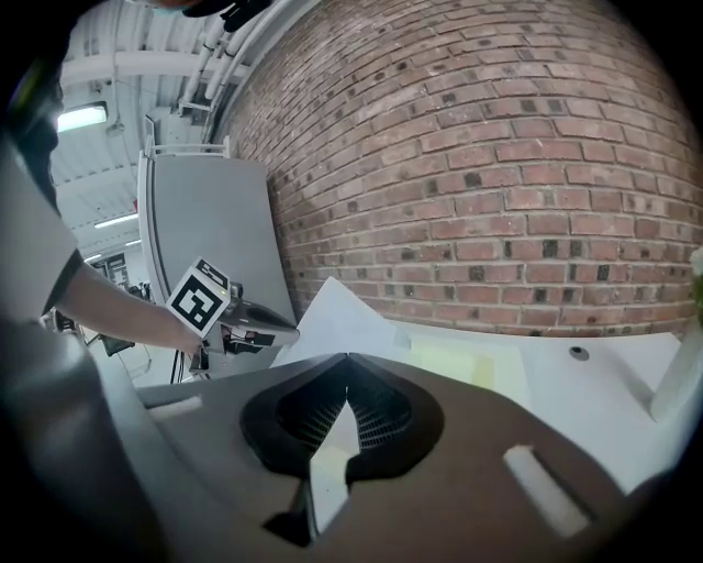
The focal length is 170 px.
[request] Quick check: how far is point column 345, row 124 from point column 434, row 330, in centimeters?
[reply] I get 74.6 centimeters.
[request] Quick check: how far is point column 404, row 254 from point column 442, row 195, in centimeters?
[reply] I get 19.7 centimeters.
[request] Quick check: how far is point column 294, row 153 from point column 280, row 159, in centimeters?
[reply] I get 12.3 centimeters.
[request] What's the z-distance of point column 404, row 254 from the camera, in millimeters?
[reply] 485 millimeters, roughly.
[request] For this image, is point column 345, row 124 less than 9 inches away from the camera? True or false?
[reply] False.
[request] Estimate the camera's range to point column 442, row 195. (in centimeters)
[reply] 37.5 centimeters.
